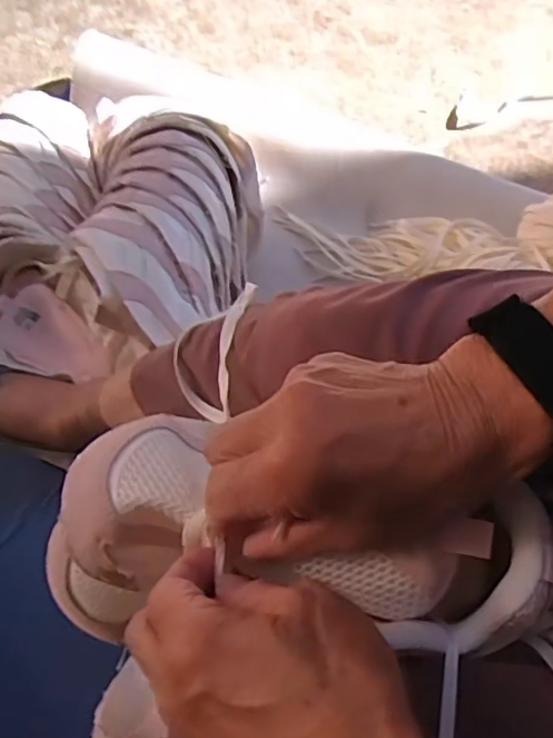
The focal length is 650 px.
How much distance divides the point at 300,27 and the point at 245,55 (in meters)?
0.108

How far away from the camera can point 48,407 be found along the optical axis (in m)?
0.626

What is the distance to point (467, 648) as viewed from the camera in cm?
26.1

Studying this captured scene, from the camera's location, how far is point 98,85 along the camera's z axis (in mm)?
942

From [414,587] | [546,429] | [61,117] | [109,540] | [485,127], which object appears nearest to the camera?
[546,429]

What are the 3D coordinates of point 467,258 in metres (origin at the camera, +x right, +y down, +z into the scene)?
(0.211, -0.121, 0.709)

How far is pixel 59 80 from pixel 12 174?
387 mm

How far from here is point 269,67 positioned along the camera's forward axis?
101.3cm

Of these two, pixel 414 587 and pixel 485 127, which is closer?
pixel 414 587

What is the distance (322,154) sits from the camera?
839 millimetres

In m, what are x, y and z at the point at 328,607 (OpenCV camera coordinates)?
(0.018, 0.079, 0.214)

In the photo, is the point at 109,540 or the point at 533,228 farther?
the point at 533,228

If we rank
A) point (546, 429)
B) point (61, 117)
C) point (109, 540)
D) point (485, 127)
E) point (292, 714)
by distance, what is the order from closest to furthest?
point (292, 714) < point (546, 429) < point (109, 540) < point (61, 117) < point (485, 127)

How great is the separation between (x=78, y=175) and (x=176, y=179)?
16.4cm

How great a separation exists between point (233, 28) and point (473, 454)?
40.90 inches

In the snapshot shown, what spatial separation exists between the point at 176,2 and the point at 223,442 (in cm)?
109.3

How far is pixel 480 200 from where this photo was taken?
31.67 inches

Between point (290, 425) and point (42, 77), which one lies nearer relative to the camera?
point (290, 425)

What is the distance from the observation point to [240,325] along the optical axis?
1.316 feet

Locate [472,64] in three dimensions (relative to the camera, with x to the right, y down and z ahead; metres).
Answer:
(0.290, -0.449, 0.958)

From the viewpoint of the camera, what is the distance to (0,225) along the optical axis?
0.718 metres

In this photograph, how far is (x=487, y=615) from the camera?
0.264 metres

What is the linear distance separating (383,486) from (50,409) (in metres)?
0.473
